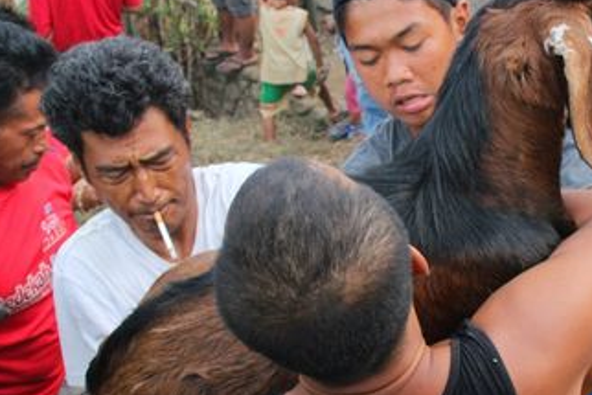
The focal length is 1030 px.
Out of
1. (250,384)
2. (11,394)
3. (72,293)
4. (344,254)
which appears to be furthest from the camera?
(11,394)

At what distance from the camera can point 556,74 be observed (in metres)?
1.73

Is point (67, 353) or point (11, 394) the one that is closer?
point (67, 353)

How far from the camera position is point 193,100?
30.7ft

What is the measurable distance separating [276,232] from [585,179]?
1.17m

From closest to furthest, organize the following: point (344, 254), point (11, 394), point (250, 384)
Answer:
point (344, 254) → point (250, 384) → point (11, 394)

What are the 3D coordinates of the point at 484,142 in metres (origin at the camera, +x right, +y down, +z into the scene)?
(0.33, -0.10, 1.77)

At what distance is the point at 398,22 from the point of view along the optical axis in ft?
8.20

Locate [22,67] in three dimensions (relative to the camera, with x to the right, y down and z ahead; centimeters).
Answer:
(-73, -35, 292)

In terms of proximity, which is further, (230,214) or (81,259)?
(81,259)

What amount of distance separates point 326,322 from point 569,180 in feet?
3.75

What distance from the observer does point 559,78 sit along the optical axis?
5.69ft

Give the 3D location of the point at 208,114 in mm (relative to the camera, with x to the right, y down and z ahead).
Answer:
(-740, -713, 9102)

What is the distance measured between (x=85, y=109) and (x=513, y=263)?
1125mm

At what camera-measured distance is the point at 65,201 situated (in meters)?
3.20

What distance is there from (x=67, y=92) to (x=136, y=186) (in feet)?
0.85

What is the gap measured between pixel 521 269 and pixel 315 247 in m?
0.57

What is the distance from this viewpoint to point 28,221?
118 inches

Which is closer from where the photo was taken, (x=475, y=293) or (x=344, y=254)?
(x=344, y=254)

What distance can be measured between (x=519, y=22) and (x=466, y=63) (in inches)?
4.8

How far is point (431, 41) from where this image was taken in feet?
8.26

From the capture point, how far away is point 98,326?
2.35 metres

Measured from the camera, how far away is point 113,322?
7.69 ft
